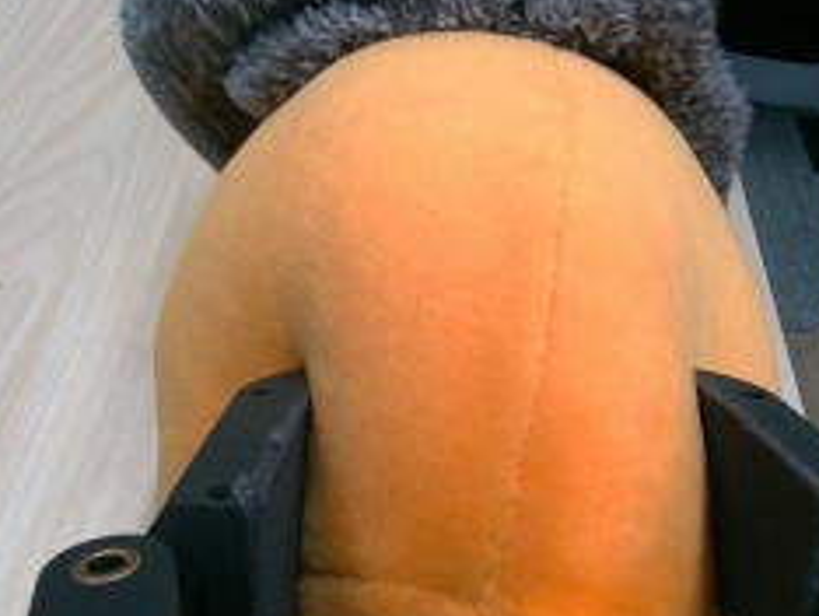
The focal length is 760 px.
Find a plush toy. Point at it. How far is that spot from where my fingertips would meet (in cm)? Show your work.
Where the fingertips would meet: at (499, 422), depth ≈ 11.2 cm
Plush toy: at (463, 246), depth ≈ 8.8 cm
Ahead = object depth - fingertip depth = 8.8 - 11.2 = -2.4 cm
Right of the fingertips ≈ -0.6 cm
Down from the fingertips ≈ -2.2 cm
Total distance = √(ahead² + right² + down²) = √((-2.4)² + (-0.6)² + (-2.2)²) = 3.3 cm
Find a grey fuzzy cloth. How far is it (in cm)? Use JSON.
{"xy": [236, 22], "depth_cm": 14.2}
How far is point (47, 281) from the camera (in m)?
0.234
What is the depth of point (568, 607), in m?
0.081
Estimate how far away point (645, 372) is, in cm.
8.7
